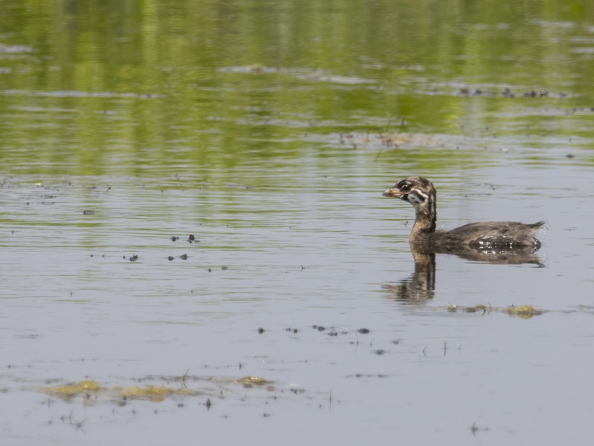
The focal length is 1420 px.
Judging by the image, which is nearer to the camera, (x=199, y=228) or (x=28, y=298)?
(x=28, y=298)

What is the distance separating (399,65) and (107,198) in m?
19.8

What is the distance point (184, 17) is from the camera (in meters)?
51.7

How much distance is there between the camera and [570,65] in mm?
40912

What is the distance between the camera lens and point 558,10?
55373mm

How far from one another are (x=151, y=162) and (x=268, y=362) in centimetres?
1385

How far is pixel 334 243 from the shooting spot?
18.0 meters

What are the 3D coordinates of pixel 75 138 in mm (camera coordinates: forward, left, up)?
(28124, 4360, 1664)

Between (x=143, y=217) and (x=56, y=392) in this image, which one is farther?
(x=143, y=217)

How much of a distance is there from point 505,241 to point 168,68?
2320cm

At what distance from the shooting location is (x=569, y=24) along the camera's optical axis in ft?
169

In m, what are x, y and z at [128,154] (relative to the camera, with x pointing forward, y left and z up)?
(26.54, 3.13, 1.28)

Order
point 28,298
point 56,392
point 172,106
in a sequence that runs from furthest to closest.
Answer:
1. point 172,106
2. point 28,298
3. point 56,392

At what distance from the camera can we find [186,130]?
2951 cm

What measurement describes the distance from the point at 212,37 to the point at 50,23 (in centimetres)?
688

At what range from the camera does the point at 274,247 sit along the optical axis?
1766 centimetres

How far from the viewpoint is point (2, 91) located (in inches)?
1396

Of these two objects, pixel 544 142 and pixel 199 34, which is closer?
pixel 544 142

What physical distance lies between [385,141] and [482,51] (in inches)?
614

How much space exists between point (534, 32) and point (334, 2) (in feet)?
32.1

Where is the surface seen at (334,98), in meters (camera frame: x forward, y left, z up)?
(33.97, -0.90, 2.95)

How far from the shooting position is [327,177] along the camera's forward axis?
2375 cm

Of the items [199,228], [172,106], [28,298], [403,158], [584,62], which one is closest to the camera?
[28,298]
